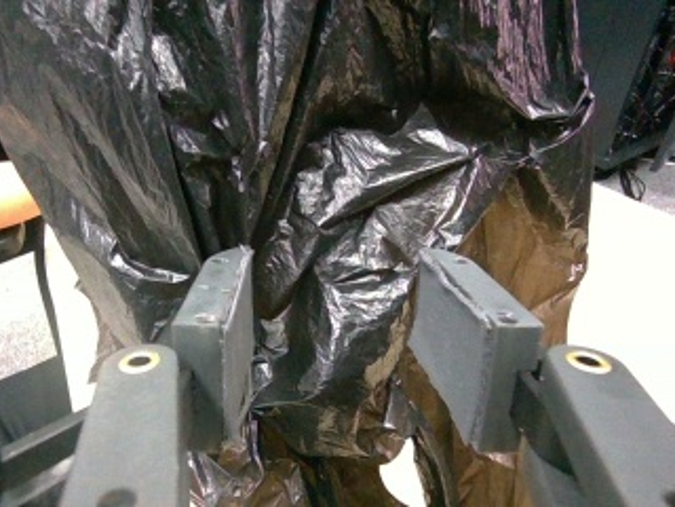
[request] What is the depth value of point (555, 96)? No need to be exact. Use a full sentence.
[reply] The range from the camera to point (555, 96) is 0.15 m.
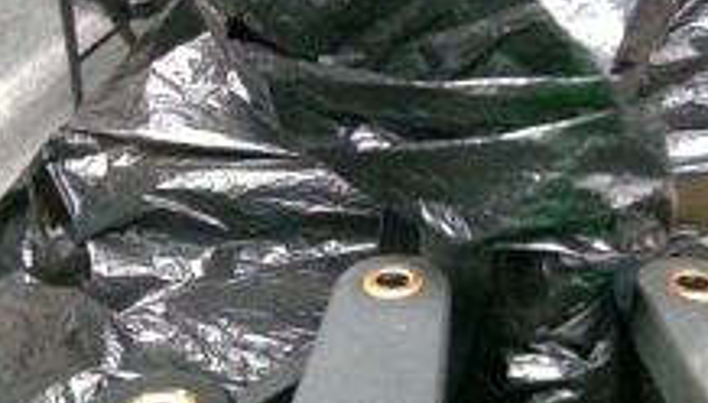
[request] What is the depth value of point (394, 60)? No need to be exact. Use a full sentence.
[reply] The range from the camera to point (394, 60) is 0.08 m.
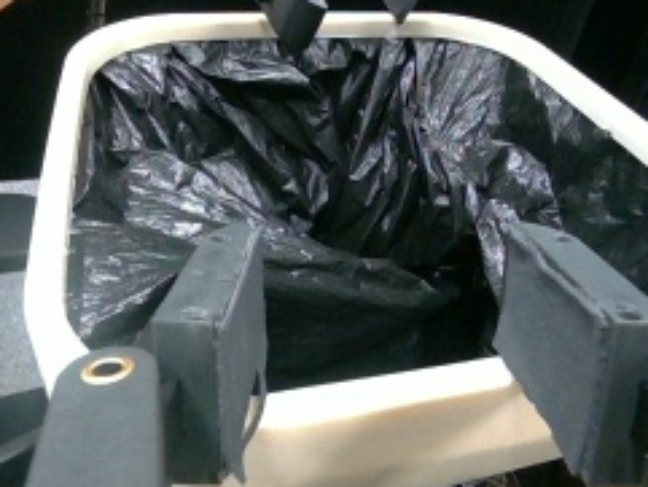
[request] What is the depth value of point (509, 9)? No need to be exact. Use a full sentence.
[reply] The range from the camera to point (509, 9) is 1.49 m.
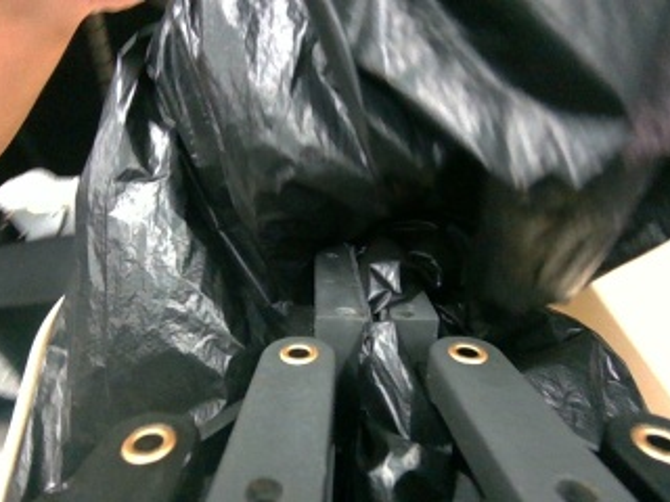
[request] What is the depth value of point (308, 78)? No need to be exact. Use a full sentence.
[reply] The range from the camera to point (308, 78) is 0.09 m.
